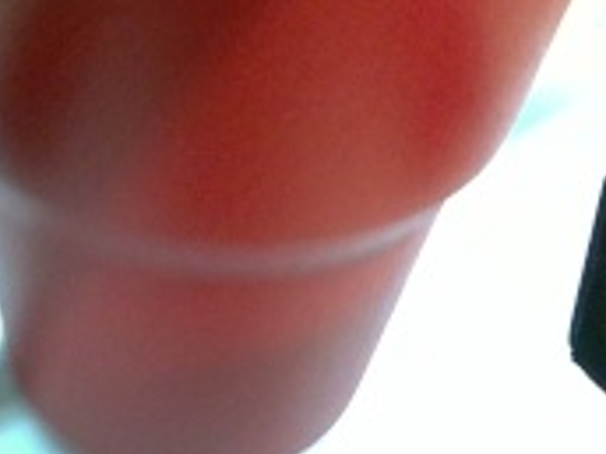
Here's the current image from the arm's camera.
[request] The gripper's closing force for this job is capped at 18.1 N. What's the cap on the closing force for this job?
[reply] 18.1 N
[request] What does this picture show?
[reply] It shows a blurry close-up of a reddish, tapered object, probably a cup, against a bright white background.
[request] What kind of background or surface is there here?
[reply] It's a bright, washed-out white area, with little detail to see.
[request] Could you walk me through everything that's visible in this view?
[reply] A blurry, reddish, rounded object that looks like a cup fills most of the left and middle, with a pale curved ridge running across it. A dark, straight-edged shape pokes in at the right edge. Behind them is a very bright white area with a few hints of pale teal.
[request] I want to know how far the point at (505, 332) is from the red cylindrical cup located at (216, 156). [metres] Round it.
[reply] 0.12
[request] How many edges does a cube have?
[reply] A cube has twelve edges.
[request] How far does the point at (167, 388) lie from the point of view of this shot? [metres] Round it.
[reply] 0.11
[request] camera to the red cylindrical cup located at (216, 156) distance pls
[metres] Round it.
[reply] 0.07
